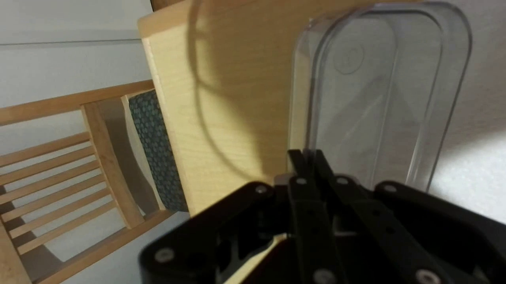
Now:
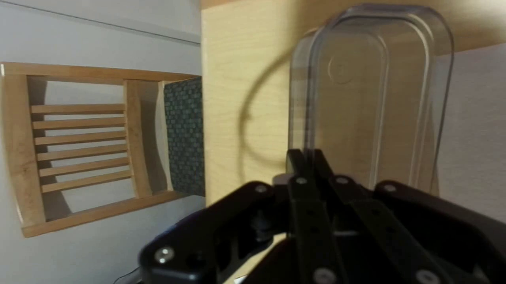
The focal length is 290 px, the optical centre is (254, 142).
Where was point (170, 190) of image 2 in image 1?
[162, 209]
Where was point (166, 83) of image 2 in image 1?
[129, 96]
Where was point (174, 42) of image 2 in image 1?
[129, 45]
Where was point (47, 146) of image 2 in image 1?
[12, 202]
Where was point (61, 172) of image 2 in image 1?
[36, 226]
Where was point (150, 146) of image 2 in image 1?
[129, 168]
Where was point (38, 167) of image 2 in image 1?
[7, 229]
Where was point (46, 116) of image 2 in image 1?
[1, 170]
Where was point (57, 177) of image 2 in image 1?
[35, 231]
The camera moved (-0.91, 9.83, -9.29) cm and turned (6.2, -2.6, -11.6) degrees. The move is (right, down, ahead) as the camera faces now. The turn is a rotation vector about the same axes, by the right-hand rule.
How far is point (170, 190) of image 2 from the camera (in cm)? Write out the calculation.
Same point in image 1: (162, 209)
Lens distortion: small
Corrected for the turn = (162, 209) rotated by (-6.2, 2.6, 11.6) degrees = (159, 222)
Shift in y = 222 − 190 = 32 px
Pixels from centre = 222 − 142 = 80 px
Depth = (focal length × move down − pixels from centre × move ahead) ÷ shift = (290 × 9.83 − 80 × (-9.29)) ÷ 32 = (2850.7 − (-743.2)) ÷ 32 = 3593.9 ÷ 32 = 112.3 cm
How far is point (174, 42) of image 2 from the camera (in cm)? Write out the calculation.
Same point in image 1: (129, 45)
Lens distortion: small
Corrected for the turn = (129, 45) rotated by (-6.2, 2.6, 11.6) degrees = (166, 59)
Shift in y = 59 − 42 = 17 px
Pixels from centre = 59 − 142 = -83 px
Depth = (focal length × move down − pixels from centre × move ahead) ÷ shift = (290 × 9.83 − (-83) × (-9.29)) ÷ 17 = (2850.7 − 771.07) ÷ 17 = 2079.63 ÷ 17 = 122.3 cm
